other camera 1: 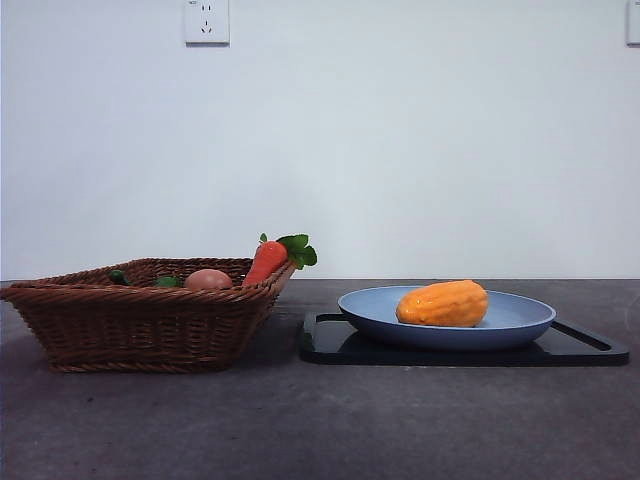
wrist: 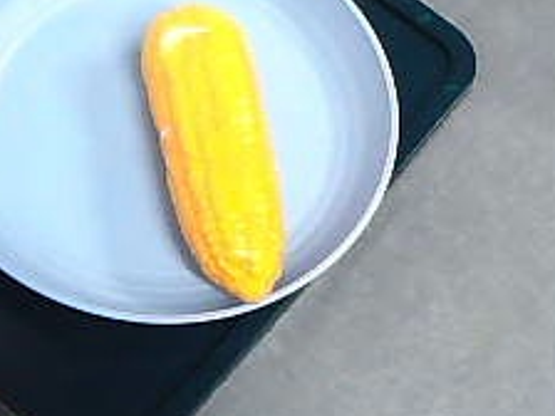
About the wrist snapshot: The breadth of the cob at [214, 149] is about 1.9 inches.
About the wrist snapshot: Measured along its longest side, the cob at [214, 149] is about 5.4 inches.
